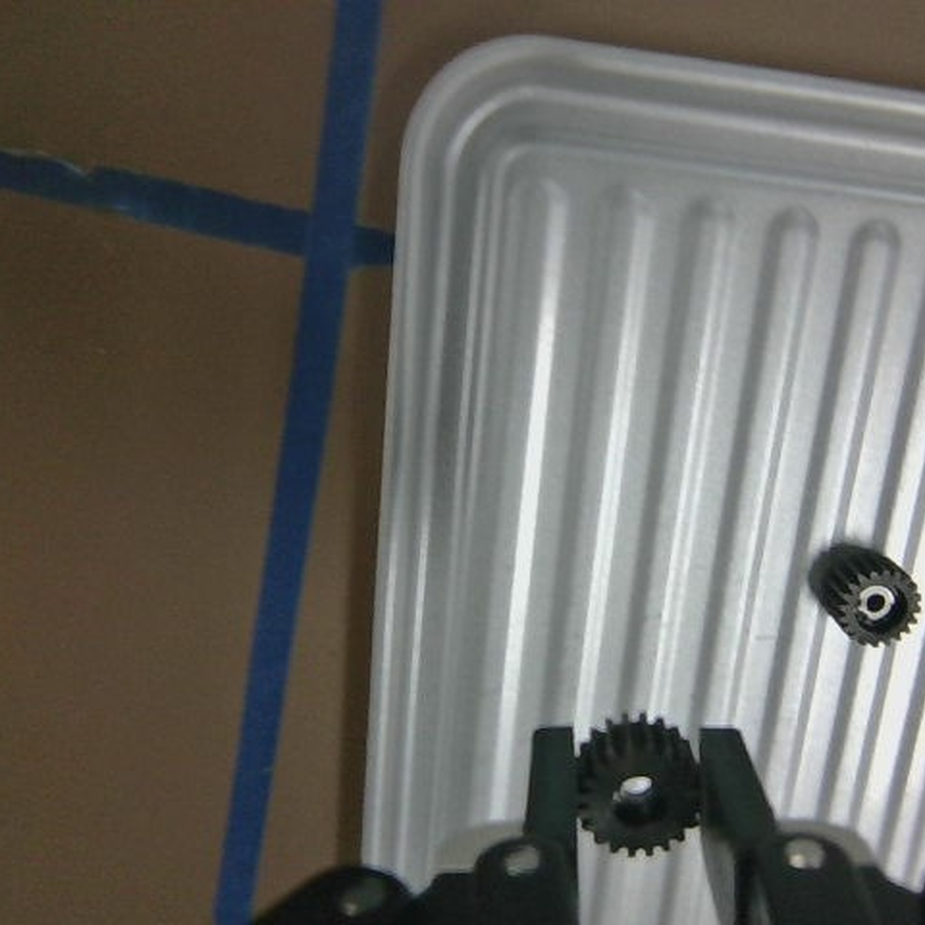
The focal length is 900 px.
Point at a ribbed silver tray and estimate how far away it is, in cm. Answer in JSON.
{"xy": [731, 318], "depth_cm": 22.4}
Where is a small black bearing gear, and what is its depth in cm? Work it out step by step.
Location: (636, 766)
Edges: (638, 717), (638, 848)
Size in pixels = 848 − 717 = 131 px
True size ≈ 2.2 cm
Depth = focal length × true size ÷ size in pixels = 900 × 2.2 ÷ 131 = 15.1 cm
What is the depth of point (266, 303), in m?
0.219
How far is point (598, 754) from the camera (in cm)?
15.6
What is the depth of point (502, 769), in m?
0.251
